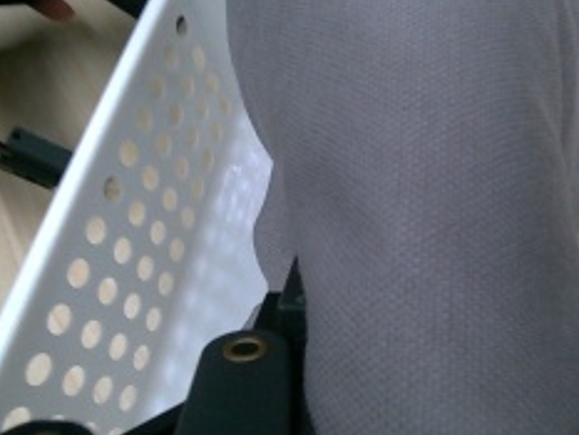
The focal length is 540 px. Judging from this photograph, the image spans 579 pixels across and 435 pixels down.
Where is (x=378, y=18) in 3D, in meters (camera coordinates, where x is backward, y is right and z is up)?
(-0.070, 0.012, 0.026)

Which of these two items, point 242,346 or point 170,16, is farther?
point 170,16

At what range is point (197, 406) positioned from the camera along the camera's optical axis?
6.6cm

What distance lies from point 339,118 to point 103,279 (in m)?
0.13

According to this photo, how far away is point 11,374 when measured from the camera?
0.15m

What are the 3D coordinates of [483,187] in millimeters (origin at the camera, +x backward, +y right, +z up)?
(-62, 23, 4)

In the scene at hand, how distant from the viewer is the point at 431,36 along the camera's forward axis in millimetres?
68

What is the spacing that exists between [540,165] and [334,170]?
2.6 centimetres

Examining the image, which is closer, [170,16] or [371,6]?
[371,6]

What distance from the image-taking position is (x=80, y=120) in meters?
0.28

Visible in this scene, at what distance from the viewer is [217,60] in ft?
0.76

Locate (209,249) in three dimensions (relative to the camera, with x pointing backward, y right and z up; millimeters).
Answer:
(-230, -32, -13)

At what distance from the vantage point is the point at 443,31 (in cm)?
6.8

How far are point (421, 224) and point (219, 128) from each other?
7.50 inches

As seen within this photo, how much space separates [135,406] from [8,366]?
62 mm

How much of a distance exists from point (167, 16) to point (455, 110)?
0.520ft

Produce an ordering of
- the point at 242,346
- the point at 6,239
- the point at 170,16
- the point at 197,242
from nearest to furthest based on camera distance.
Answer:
the point at 242,346, the point at 170,16, the point at 197,242, the point at 6,239

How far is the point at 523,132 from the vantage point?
0.07m

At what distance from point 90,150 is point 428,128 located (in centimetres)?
12.8

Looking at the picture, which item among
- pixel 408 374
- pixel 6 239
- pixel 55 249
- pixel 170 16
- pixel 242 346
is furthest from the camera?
pixel 6 239

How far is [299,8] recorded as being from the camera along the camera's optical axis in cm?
7.7

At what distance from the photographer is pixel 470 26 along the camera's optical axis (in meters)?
0.07

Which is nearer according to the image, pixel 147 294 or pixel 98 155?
pixel 98 155
